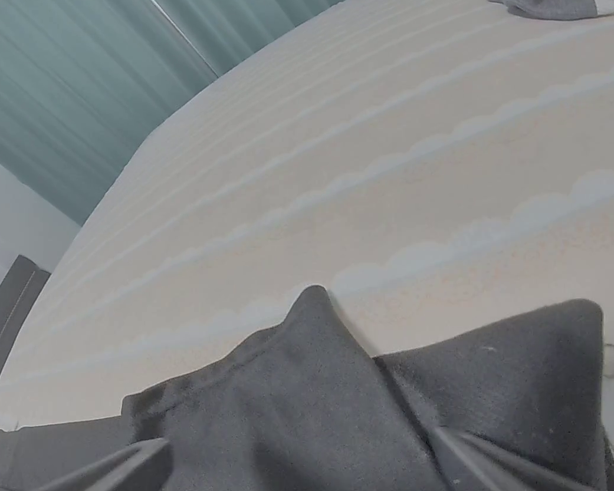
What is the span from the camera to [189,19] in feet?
3.749

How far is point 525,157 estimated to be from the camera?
12.9cm

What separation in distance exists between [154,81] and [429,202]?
166.6 cm

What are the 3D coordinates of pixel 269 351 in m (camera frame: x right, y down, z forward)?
(-0.016, 0.045, 0.125)

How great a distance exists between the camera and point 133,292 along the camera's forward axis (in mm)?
266

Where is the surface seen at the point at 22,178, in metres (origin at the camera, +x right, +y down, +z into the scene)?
(-2.135, -0.590, 1.773)

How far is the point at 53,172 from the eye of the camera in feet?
5.761

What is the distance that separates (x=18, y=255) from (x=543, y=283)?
2553 mm

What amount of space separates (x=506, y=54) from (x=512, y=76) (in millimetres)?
41

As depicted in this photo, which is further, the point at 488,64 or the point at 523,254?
the point at 488,64

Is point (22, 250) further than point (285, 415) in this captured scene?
Yes

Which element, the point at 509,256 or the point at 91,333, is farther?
the point at 91,333

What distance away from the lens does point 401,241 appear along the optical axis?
13.8 centimetres

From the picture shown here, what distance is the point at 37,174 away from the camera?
1761mm

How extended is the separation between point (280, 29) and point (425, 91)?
1275 mm

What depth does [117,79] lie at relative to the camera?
4.387 feet

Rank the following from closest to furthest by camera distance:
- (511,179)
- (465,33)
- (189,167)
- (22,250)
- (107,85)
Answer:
(511,179), (465,33), (189,167), (107,85), (22,250)

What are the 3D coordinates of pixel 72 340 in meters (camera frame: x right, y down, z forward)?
(-0.286, 0.108, 0.300)

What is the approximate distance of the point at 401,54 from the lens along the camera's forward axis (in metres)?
0.285

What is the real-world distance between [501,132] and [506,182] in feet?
0.134

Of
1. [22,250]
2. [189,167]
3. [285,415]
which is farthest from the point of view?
[22,250]

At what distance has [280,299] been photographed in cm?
15.4

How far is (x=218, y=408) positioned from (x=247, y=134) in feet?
1.075
